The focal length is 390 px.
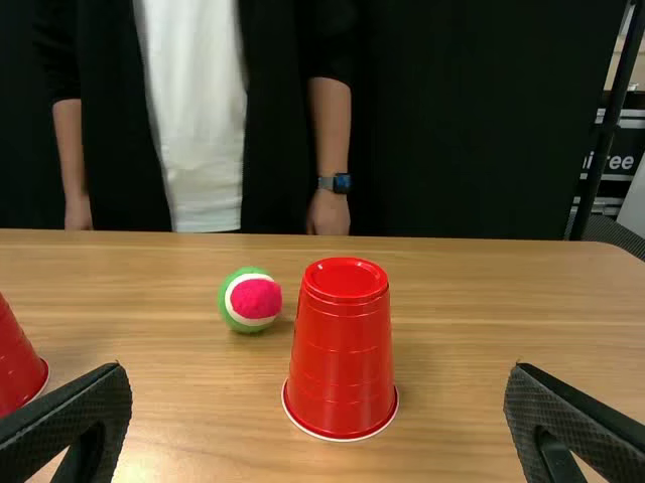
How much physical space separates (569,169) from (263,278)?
838mm

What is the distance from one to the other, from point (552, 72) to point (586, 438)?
0.942 metres

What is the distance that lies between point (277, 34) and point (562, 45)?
23.60 inches

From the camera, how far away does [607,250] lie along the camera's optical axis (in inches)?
23.69

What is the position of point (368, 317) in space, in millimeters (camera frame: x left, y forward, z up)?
(-35, 263, -50)

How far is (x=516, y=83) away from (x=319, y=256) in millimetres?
587

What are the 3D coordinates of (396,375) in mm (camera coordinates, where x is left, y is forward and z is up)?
(-72, 349, -119)

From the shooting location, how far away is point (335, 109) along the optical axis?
650mm

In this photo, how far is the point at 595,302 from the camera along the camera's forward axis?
46.3 cm

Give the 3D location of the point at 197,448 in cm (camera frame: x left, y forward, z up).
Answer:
(8.6, 28.0, -14.9)

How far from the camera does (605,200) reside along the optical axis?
2082 millimetres

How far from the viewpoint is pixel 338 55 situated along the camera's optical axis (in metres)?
0.636

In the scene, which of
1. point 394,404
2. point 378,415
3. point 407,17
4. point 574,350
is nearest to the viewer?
point 378,415

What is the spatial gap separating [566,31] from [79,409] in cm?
100.1

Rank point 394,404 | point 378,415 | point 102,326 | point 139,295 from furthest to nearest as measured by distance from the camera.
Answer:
point 139,295 → point 102,326 → point 394,404 → point 378,415

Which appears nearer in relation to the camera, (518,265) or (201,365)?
(201,365)

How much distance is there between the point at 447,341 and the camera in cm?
39.4

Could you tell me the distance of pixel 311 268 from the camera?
0.974 ft

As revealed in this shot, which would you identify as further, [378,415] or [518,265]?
[518,265]

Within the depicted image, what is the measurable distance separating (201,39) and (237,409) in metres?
0.528

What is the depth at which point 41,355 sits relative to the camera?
0.368m

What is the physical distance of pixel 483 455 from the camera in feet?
0.907

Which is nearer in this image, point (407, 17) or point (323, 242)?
point (323, 242)
